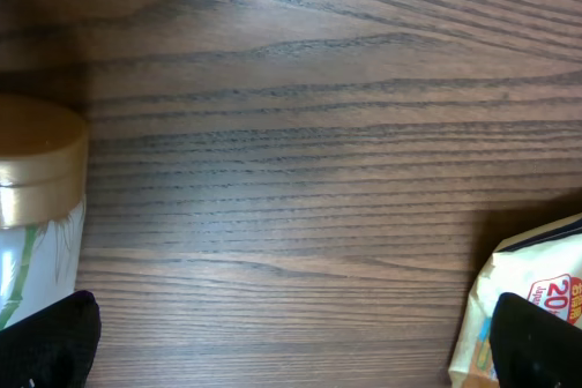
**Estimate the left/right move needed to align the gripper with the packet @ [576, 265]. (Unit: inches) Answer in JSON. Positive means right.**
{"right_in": 6.6}

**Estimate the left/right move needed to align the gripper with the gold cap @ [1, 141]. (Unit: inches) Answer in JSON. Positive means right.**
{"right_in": -3.3}

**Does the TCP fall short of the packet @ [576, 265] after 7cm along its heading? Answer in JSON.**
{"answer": true}

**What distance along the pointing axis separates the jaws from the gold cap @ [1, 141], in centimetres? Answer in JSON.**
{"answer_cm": 3.4}

